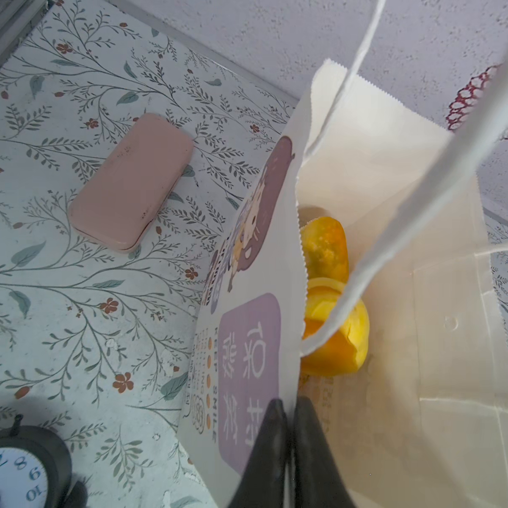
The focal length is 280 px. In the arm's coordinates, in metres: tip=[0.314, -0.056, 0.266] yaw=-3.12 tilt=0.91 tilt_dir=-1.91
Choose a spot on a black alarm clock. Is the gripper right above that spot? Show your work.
Black alarm clock: pixel (13, 470)
Spot straight below the gripper: (191, 383)
Error right in the picture: about -0.129 m
Error up in the picture: about -0.054 m
Picture right, in the arm's axes = (cos(yaw), sin(yaw)) = (cos(-3.12), sin(-3.12)) = (-1.000, -0.022)
Picture up, in the arm's axes = (-sin(yaw), cos(yaw)) = (0.022, -1.000)
Move = error right * picture right + error up * picture up = -0.129 * (-1.000, -0.022) + (-0.054) * (0.022, -1.000) = (0.128, 0.057) m
Goal = tip + move = (0.314, -0.056) + (0.128, 0.057) = (0.442, 0.001) m
Length of the move = sqrt(0.128^2 + 0.057^2) = 0.140 m
Lined up (within 0.02 m)? 0.140 >= 0.02, so no
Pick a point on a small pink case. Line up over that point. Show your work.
Small pink case: pixel (114, 207)
Spot straight below the gripper: (191, 383)
Error right in the picture: about -0.101 m
Error up in the picture: about 0.168 m
Picture right, in the arm's axes = (cos(yaw), sin(yaw)) = (cos(-3.12), sin(-3.12)) = (-1.000, -0.022)
Picture up, in the arm's axes = (-sin(yaw), cos(yaw)) = (0.022, -1.000)
Move = error right * picture right + error up * picture up = -0.101 * (-1.000, -0.022) + 0.168 * (0.022, -1.000) = (0.105, -0.166) m
Goal = tip + move = (0.314, -0.056) + (0.105, -0.166) = (0.419, -0.222) m
Length of the move = sqrt(0.105^2 + (-0.166)^2) = 0.196 m
Lined up before moving (within 0.02 m)? 0.196 >= 0.02, so no
